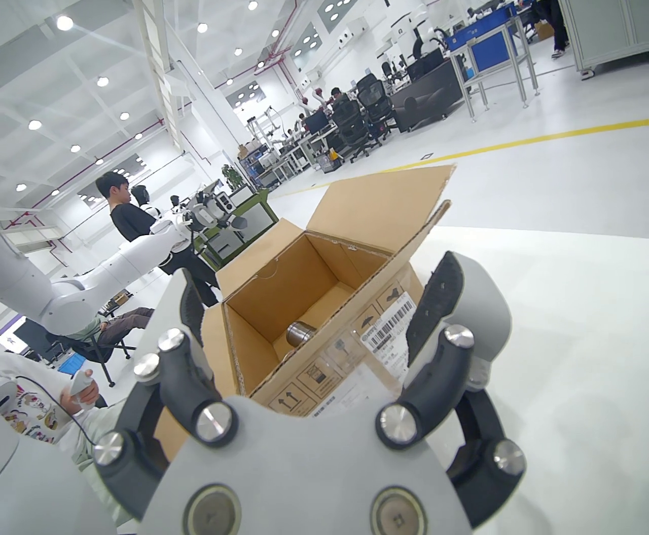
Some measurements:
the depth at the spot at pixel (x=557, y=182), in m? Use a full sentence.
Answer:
The distance from the camera to the spot at pixel (x=557, y=182) is 1.215 metres.
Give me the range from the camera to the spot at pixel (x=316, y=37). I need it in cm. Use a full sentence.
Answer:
The distance between the lens and the spot at pixel (x=316, y=37) is 550.1 centimetres.
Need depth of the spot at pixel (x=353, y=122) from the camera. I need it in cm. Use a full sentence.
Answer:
The z-distance from the camera to the spot at pixel (x=353, y=122) is 391.6 centimetres.
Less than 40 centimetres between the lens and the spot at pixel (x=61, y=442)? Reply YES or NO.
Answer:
NO
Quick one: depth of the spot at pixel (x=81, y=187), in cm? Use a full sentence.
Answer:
The range from the camera to the spot at pixel (x=81, y=187) is 505.5 centimetres.
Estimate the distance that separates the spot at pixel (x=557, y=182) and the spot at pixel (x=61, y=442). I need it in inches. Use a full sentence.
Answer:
The 3D distance between the spot at pixel (x=557, y=182) and the spot at pixel (x=61, y=442) comes to 91.6 inches.
